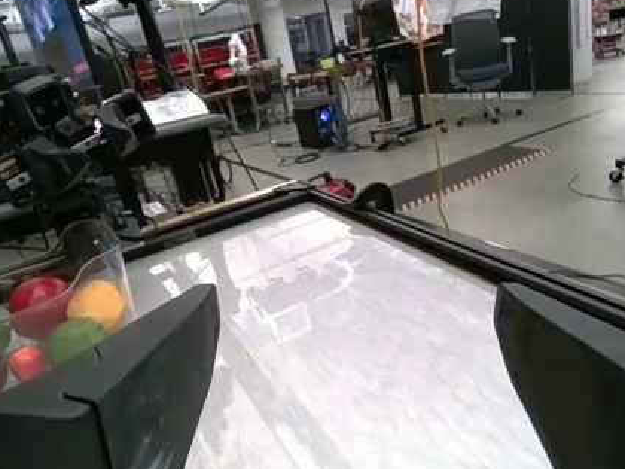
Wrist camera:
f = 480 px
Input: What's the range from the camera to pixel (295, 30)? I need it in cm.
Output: 505.3
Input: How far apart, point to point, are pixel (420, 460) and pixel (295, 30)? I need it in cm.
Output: 529.2
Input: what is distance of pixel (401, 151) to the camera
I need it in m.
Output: 4.470
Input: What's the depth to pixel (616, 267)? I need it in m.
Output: 2.057
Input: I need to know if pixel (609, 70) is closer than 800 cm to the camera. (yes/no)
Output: Yes
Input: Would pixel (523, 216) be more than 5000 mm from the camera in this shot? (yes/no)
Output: No
